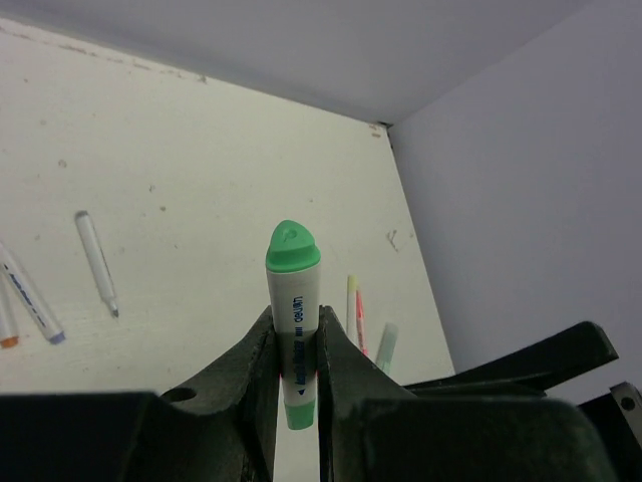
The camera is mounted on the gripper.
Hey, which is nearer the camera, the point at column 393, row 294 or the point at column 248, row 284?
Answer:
the point at column 248, row 284
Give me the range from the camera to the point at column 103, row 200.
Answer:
41.5 cm
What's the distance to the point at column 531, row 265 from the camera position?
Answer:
73.6 cm
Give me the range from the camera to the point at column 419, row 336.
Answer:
73.4 cm
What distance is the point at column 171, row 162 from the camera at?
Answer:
48.5 cm
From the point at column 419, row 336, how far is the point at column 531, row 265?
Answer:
25.1 cm
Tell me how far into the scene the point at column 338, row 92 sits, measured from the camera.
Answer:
73.9 cm
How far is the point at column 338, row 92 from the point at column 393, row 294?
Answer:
39.2 cm
